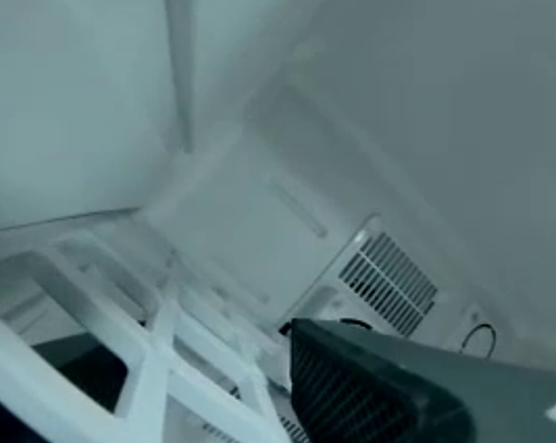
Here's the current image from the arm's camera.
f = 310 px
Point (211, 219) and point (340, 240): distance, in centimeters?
9.2 centimeters
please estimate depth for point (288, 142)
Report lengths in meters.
0.212 meters
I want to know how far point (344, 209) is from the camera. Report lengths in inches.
8.9 inches
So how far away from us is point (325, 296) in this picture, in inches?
8.9 inches
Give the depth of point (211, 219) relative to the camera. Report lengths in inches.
8.0 inches
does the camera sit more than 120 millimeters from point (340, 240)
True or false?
true
